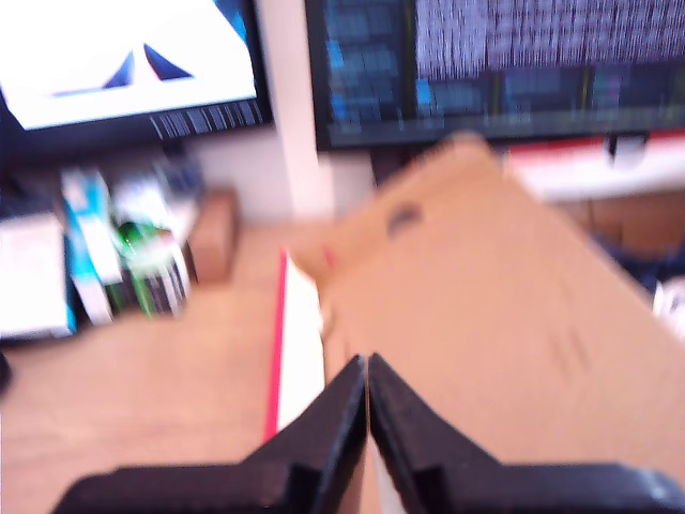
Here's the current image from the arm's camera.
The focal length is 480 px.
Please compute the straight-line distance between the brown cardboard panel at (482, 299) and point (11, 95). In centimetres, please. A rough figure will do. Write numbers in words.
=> Forty-three centimetres
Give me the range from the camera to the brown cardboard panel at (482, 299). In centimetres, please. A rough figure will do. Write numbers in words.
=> Thirty-two centimetres
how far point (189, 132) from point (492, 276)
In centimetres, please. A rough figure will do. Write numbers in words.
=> Thirty-five centimetres
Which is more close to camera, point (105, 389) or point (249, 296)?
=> Point (105, 389)
